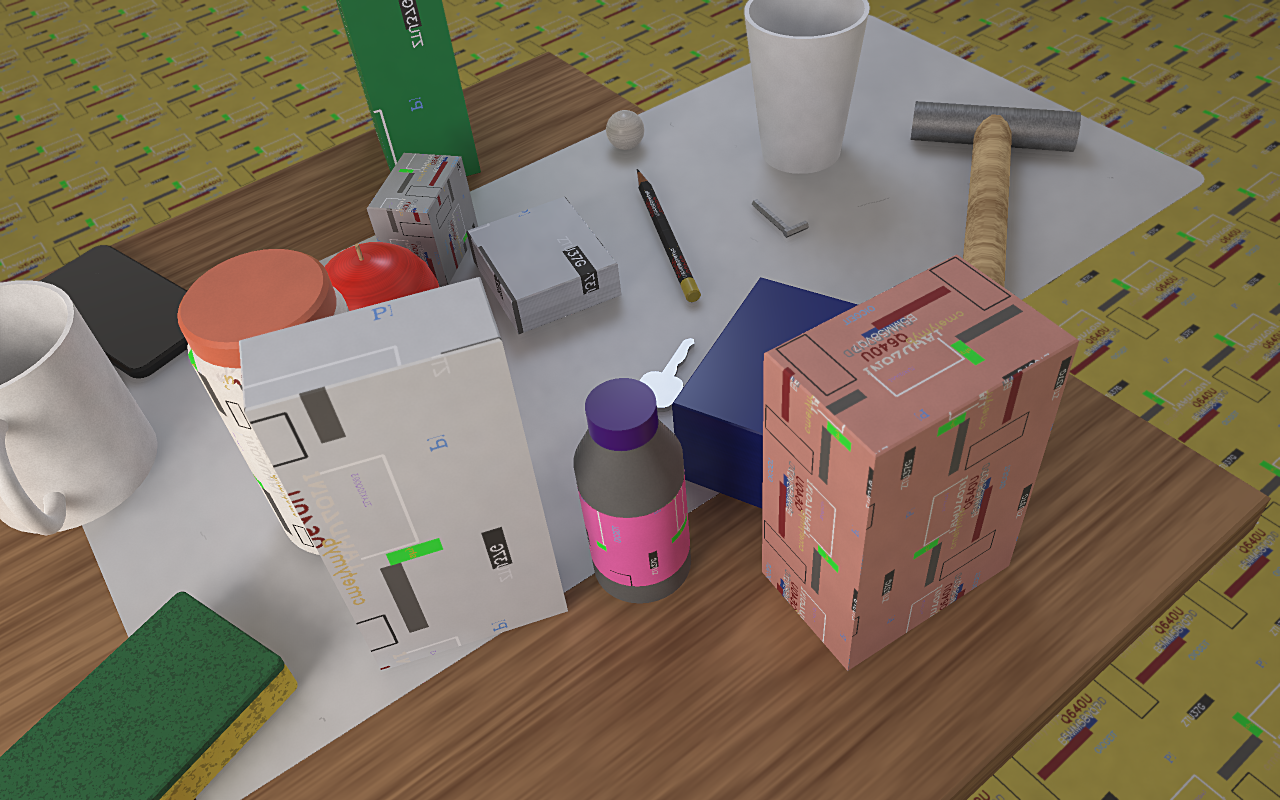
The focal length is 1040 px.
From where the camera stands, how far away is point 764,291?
0.558 metres

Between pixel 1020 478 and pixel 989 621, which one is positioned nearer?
pixel 1020 478

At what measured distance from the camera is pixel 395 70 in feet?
2.255

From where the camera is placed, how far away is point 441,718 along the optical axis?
1.530 ft

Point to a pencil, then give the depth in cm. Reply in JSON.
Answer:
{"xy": [668, 240], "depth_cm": 67.5}

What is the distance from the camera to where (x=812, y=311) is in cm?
54.4

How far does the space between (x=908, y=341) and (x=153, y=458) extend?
42.9cm

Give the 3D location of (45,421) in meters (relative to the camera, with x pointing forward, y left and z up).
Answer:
(0.514, 0.295, -0.011)

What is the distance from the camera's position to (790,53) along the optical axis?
654mm

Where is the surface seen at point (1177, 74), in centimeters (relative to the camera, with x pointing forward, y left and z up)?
(244.4, -126.9, 76.9)

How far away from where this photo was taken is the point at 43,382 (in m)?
0.504

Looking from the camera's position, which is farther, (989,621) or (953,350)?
(989,621)

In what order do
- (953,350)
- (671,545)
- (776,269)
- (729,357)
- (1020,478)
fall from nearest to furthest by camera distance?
(953,350) < (1020,478) < (671,545) < (729,357) < (776,269)

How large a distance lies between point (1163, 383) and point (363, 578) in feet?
5.567

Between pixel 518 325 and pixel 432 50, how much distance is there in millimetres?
205

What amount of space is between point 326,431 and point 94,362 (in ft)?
0.784

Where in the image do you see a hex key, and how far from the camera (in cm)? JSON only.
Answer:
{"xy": [779, 222], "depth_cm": 68.5}

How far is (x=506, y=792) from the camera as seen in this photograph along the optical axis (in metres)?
0.440

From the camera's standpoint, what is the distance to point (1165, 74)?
2.448m
